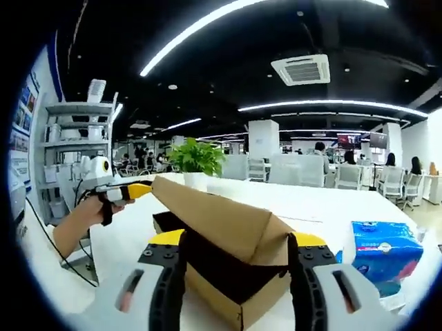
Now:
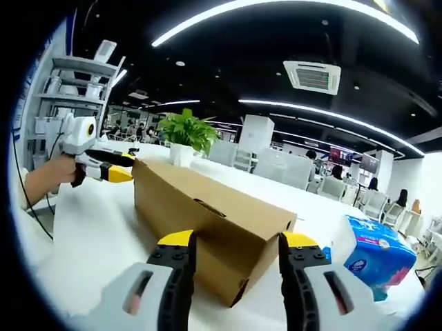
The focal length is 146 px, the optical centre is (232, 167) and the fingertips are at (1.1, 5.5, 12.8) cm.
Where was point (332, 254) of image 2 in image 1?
[343, 257]
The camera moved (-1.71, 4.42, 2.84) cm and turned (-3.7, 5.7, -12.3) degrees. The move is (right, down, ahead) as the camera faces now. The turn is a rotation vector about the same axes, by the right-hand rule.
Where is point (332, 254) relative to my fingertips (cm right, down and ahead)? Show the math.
In image 1: (343, 257)
Lens distortion: significant, but it mostly cancels in the depth
Corrected for the turn = (343, 257) rotated by (3.7, -5.7, 12.3) degrees = (300, 258)
Disparity in x = 300 - 332 = -32 px
Pixels from centre = 300 - 232 = 68 px
Depth = (focal length · move right - pixels from centre · move ahead) / disparity = (146 · (-1.71) - 68 · 2.84) / (-32) = (-249.66 - 193.12) / (-32) = -442.78 / (-32) = 13.8 cm
Right of the camera ≈ 13.8 cm
Down from the camera ≈ 12.0 cm
From the fingertips = (right, down, depth) - fingertips = (13.8, 12.0, 13.8) - (1.1, 5.5, 12.8) = (12.7, 6.5, 1.0) cm
Between the fingers? no
